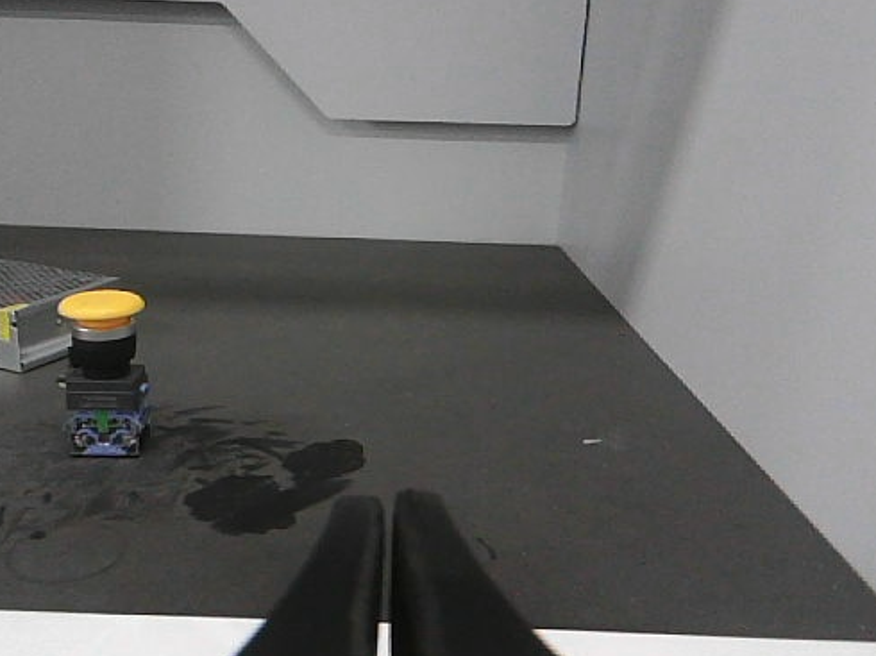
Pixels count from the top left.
In the left-right direction, how far is the dark stain at (x=272, y=483) from the fingers? In mm, please. Reply in plain English.
=> Best guess: 51 mm to the left.
Is the yellow switch at (x=104, y=376) less than 500 mm from where the fingers end? Return a boolean.
=> true
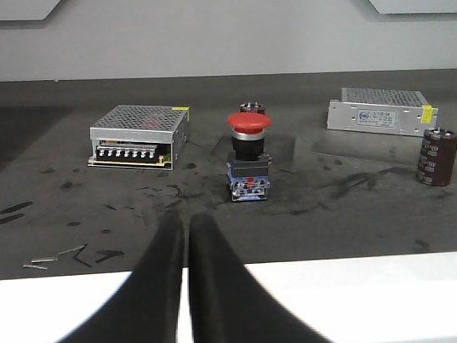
In the left-right direction, how far is the red switch at (x=249, y=158) from the fingers? In mm, please. Reply in plain English.
=> Best guess: 61 mm to the right.
Is the white ledge at (x=367, y=294) less than 100 mm from where the fingers end? Return a boolean.
=> false
